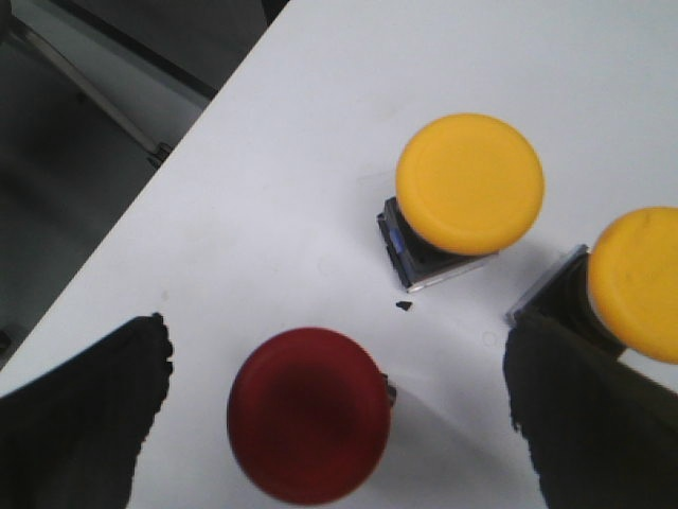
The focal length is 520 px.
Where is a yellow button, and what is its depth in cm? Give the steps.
Position in the image: (634, 257)
Opposite edges: (632, 212), (632, 347)
Size in the image = 347 − 212 = 135 px
Physical size ≈ 3.4 cm
Distance from the camera = focal length × physical size / size in the image = 520 × 3.4 / 135 = 13.1 cm
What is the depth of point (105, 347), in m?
0.089
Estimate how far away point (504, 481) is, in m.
0.184
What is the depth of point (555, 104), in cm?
22.3
